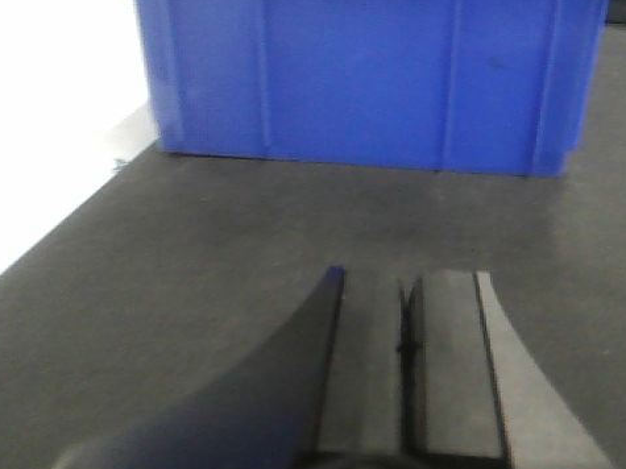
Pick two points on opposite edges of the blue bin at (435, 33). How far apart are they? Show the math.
Real span: about 32.4 cm
Edge pixels: (137, 15), (598, 44)
Span in pixels = sqrt((598 - 137)^2 + (44 - 15)^2) = 462 px
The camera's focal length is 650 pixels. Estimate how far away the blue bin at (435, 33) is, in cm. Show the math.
Depth = focal length * real span / span in pixels = 650 * 32.4 / 462 = 45.6 cm
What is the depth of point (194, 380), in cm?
29.1
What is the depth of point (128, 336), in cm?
31.6
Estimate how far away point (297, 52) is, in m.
0.475
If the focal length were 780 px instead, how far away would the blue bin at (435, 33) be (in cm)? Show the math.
Depth = focal length * real span / span in pixels = 780 * 32.4 / 462 = 54.7 cm
